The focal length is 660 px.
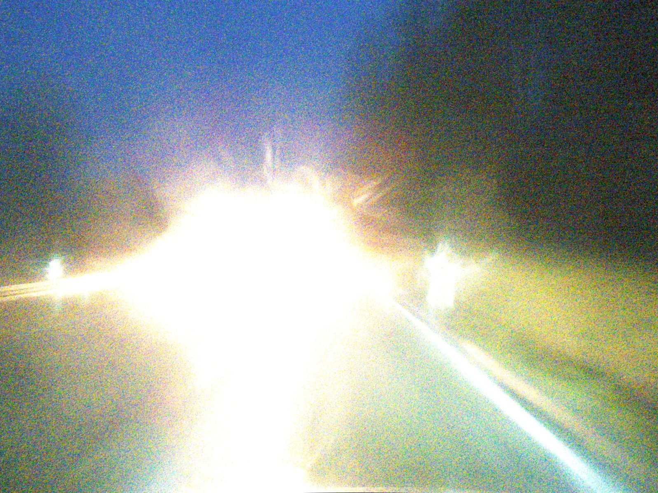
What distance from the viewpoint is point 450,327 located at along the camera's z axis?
12093mm

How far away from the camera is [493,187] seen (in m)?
26.5

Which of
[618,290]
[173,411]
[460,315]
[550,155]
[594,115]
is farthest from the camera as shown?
[550,155]

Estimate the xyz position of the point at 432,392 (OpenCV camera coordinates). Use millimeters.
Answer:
(1109, 1490, 7077)

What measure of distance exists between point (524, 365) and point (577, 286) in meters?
5.57

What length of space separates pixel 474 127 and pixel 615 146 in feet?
46.2

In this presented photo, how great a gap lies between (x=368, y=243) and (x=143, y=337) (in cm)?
1355

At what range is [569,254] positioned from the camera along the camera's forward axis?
54.5 feet

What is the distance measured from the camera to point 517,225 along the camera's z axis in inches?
862

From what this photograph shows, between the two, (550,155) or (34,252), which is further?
(550,155)

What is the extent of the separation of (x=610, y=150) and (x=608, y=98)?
1.89 meters

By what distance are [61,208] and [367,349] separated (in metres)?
30.2

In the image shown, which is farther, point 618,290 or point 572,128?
point 572,128

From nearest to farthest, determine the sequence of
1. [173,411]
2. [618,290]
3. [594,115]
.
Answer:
[173,411], [618,290], [594,115]

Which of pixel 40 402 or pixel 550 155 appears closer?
pixel 40 402

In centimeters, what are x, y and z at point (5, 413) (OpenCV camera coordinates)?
(-298, 147, 626)

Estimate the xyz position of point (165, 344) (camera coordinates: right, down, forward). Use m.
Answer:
(-2.52, 1.44, 10.38)

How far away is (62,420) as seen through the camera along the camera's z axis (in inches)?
231

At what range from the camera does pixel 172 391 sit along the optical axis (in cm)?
711

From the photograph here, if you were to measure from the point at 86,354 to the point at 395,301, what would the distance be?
421 inches

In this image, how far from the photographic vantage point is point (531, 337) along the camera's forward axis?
10.6m

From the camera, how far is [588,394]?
6157 mm

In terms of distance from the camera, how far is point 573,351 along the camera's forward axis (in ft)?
30.5
